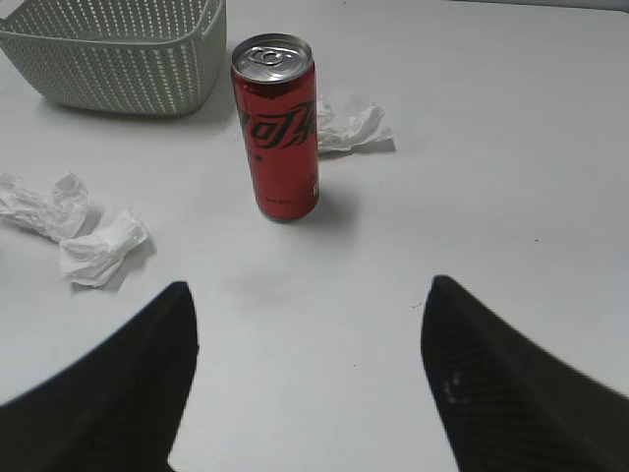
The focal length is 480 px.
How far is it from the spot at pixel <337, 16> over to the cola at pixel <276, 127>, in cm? 34.1 cm
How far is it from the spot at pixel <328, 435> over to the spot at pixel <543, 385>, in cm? 25.1 cm
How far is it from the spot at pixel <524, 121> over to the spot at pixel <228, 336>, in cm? 34.5 cm
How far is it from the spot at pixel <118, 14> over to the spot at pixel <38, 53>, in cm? 15.0 cm
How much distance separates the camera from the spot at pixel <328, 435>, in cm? 30.0 cm
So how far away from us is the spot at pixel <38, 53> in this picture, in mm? 429 mm
